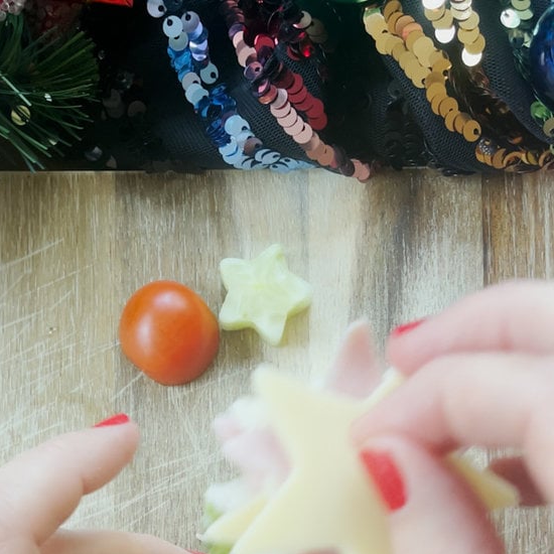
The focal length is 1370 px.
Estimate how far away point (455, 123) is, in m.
0.367
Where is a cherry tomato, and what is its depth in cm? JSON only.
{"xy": [168, 332], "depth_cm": 37.2}
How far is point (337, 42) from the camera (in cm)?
38.0
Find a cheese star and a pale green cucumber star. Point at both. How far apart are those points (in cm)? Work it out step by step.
Cheese star: at (328, 502), depth: about 28.1 cm
Pale green cucumber star: at (262, 294), depth: about 38.1 cm
Offset in the image plane: about 5.7 cm
Depth offset = 38.1 - 28.1 = 10.0 cm
Straight-line distance = sqrt(offset in the image plane^2 + depth offset^2) = sqrt(5.7^2 + 10.0^2) = 11.5 cm
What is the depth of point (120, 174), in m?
0.394
